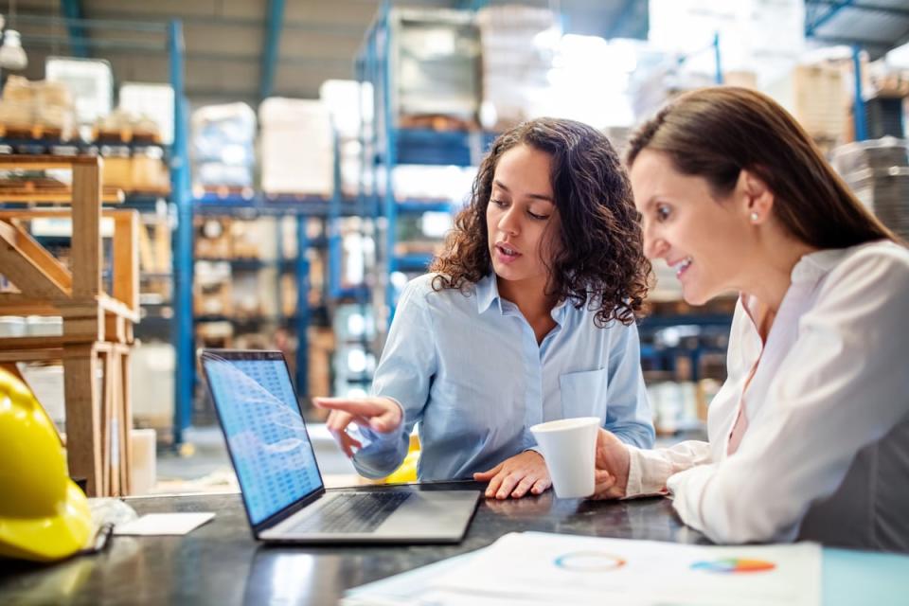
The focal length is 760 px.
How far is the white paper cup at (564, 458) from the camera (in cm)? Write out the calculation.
Opposite edges: (564, 419), (565, 499)
Physical size ≈ 13.5 cm
Apparent size = √((565 - 564)² + (499 - 419)²) = 80 px
Distance from the camera = focal length × physical size / apparent size = 760 × 13.5 / 80 = 128.2 cm
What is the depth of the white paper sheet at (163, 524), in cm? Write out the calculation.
Opposite edges: (115, 526), (205, 523)
Physical size ≈ 15.1 cm
Apparent size = √((205 - 115)² + (526 - 523)²) = 90 px
Distance from the camera = focal length × physical size / apparent size = 760 × 15.1 / 90 = 127.5 cm
